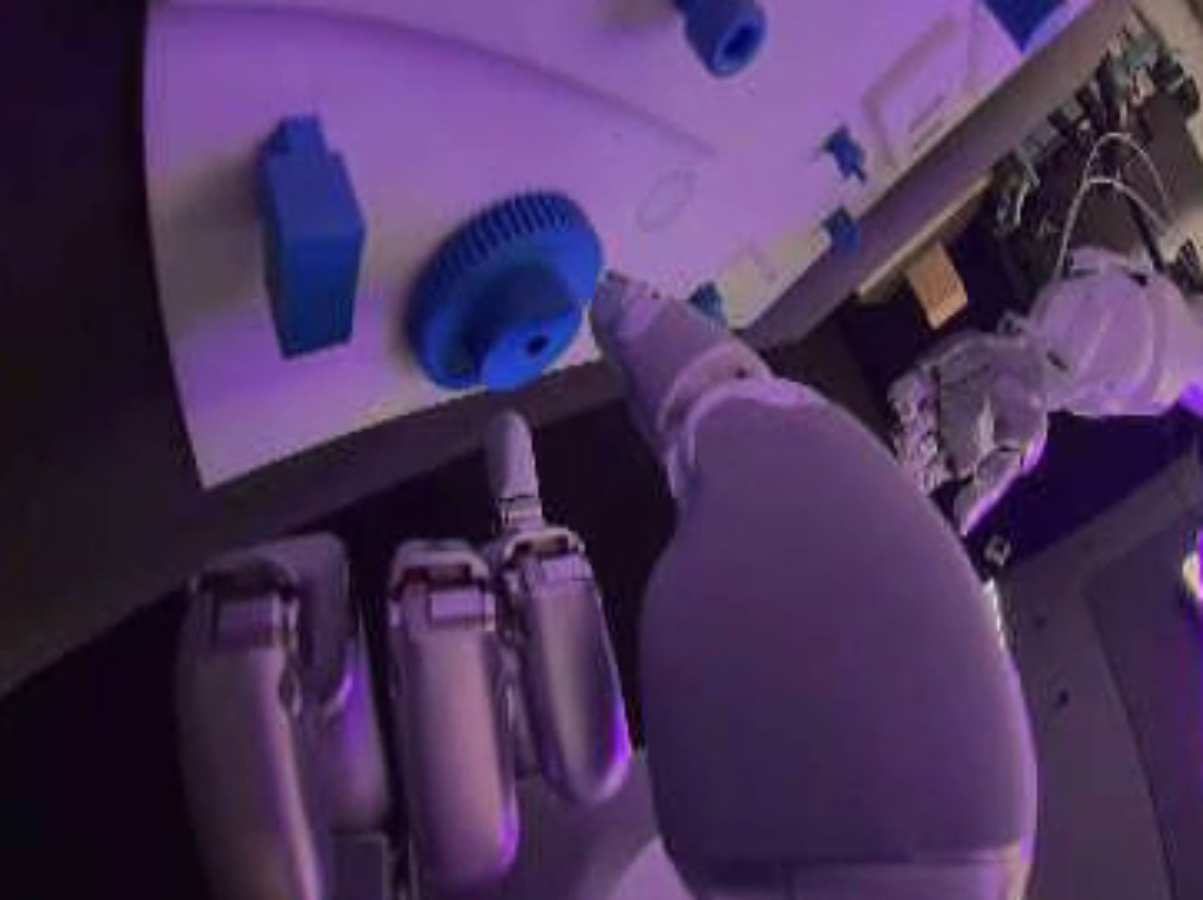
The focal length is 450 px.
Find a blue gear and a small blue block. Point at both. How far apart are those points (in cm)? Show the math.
Blue gear: pixel (506, 290), depth ~ 11.2 cm
Small blue block: pixel (314, 224), depth ~ 5.1 cm
Difference in the image plane ~ 1.8 cm
Depth difference = 11.2 - 5.1 = 6.1 cm
Total distance = sqrt(difference in the image plane**2 + depth difference**2) = sqrt(1.8**2 + 6.1**2) = 6.4 cm
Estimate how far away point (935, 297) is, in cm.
164.0
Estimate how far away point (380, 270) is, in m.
0.09
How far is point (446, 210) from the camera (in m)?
0.09
